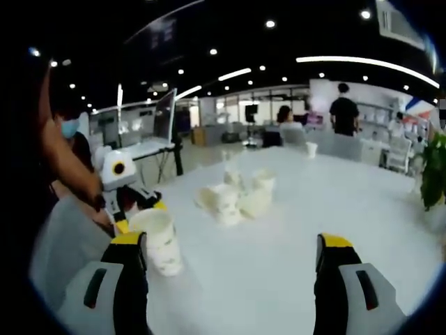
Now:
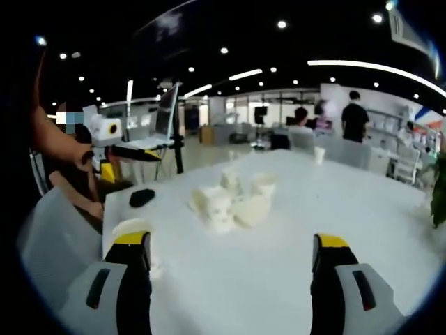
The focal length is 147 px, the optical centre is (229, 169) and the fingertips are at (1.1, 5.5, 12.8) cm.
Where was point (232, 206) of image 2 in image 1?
[238, 200]
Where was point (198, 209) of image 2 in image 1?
[206, 206]
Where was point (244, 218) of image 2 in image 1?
[249, 211]
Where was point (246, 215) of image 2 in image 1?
[250, 208]
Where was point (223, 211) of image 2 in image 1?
[231, 204]
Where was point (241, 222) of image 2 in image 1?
[247, 215]
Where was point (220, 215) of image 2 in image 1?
[229, 209]
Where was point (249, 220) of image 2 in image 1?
[253, 212]
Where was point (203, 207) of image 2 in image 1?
[212, 203]
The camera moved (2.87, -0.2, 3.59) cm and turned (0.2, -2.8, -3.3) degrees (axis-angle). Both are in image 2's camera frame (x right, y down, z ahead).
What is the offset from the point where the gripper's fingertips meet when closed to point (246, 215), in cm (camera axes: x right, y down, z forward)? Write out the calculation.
Same point in image 1: (250, 208)
Lens distortion: small
Corrected for the turn = (250, 208) rotated by (-0.2, 2.8, 3.3) degrees = (255, 210)
Parallax in x = 255 − 246 = 9 px, too small to triangulate
Estimated depth ≈ 31.1 cm
Right of the camera ≈ 3.6 cm
Down from the camera ≈ 10.0 cm
Offset = (right, down, depth) − fingertips = (3.6, 10.0, 31.1) − (1.1, 5.5, 12.8) = (2.5, 4.5, 18.3) cm
Between the fingers? no
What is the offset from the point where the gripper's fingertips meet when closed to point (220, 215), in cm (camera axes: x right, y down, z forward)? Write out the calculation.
Same point in image 1: (229, 209)
Lens distortion: small
Corrected for the turn = (229, 209) rotated by (-0.2, 2.8, 3.3) degrees = (234, 210)
Parallax in x = 234 − 220 = 14 px
Pixels from centre = 234 − 229 = 5 px
Depth = (focal length × move right − pixels from centre × move ahead) / parallax = (147 × 2.87 − 5 × 3.59) / 14 = (421.89 − 17.95) / 14 = 403.94 / 14 = 28.9 cm
Right of the camera ≈ -1.8 cm
Down from the camera ≈ 9.3 cm
Offset = (right, down, depth) − fingertips = (-1.8, 9.3, 28.9) − (1.1, 5.5, 12.8) = (-2.9, 3.8, 16.1) cm
Between the fingers? no
